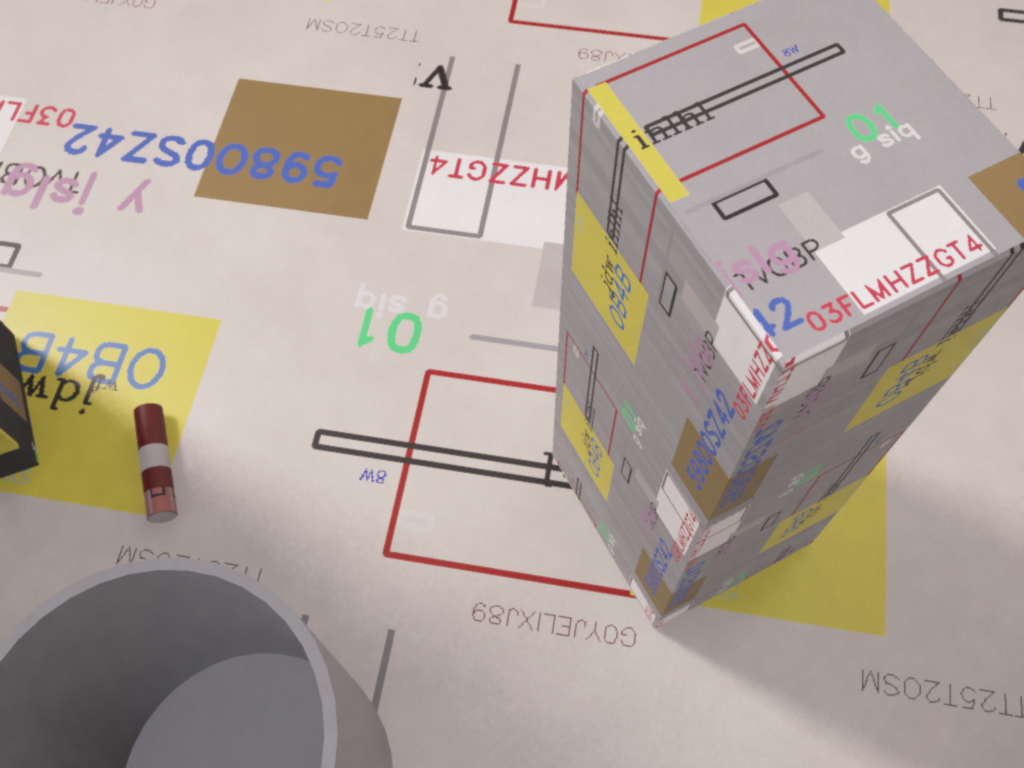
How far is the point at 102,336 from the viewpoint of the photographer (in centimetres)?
39.3

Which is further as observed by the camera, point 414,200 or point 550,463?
point 414,200

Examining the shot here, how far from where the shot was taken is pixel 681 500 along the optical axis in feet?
0.815

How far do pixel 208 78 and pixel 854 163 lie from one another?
34.8 cm

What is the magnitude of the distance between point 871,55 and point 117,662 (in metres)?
0.248

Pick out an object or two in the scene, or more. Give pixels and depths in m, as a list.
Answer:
- box (766, 281): 0.173 m

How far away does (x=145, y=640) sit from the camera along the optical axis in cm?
28.6

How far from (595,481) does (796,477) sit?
9.0cm

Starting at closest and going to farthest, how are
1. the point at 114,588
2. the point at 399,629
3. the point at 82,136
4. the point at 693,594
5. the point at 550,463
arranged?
the point at 114,588 < the point at 693,594 < the point at 399,629 < the point at 550,463 < the point at 82,136

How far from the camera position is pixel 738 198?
0.180 m

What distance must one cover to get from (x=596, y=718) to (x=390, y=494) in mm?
106

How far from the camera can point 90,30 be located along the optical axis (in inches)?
18.34

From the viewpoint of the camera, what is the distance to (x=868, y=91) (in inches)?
7.52

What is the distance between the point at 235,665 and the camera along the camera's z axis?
332 millimetres

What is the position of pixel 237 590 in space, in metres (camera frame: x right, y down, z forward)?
(-0.069, 0.052, 0.250)

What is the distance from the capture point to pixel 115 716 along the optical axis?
0.990ft

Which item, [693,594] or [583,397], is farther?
[693,594]

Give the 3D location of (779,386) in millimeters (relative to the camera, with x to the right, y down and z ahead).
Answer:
(46, 0, 173)
